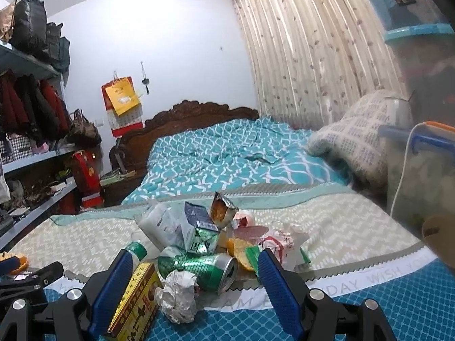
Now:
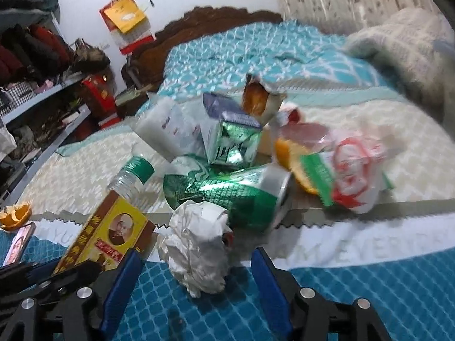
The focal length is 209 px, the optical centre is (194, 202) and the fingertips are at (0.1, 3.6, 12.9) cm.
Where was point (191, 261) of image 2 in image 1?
[176, 300]
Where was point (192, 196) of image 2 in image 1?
[177, 268]
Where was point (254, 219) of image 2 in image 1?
[211, 283]
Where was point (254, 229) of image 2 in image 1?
[211, 289]
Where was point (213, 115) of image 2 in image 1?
[191, 221]
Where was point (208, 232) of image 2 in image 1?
[187, 283]
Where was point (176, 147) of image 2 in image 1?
[165, 240]
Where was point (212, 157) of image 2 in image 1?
[188, 248]
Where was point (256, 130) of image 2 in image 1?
[216, 233]
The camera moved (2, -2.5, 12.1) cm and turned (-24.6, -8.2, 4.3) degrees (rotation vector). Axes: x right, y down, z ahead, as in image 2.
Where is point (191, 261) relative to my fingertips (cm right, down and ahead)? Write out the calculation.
In image 1: (176, 300)
Lens distortion: too large to triangulate
Depth by eye ≈ 12.2 cm
Right of the camera ≈ -0.2 cm
Down from the camera ≈ 3.6 cm
From the fingertips = (right, down, depth) - fingertips = (-0.2, 3.6, 12.2) - (0.1, 3.6, 12.9) = (-0.3, 0.0, -0.7) cm
Would closing now pinch that exact spot? yes
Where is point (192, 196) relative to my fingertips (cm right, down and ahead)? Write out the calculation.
In image 1: (177, 268)
Lens distortion: too large to triangulate
Depth by eye ≈ 14.4 cm
Right of the camera = (x - centre x) × depth / focal length = (192 - 194) × 14.4 / 209 = -0.1 cm
Down from the camera = (y - centre y) × depth / focal length = (196 - 202) × 14.4 / 209 = -0.4 cm
From the fingertips = (right, down, depth) - fingertips = (-0.1, -0.4, 14.4) - (0.1, 3.6, 12.9) = (-0.2, -4.0, 1.5) cm
Would closing now pinch that exact spot? no
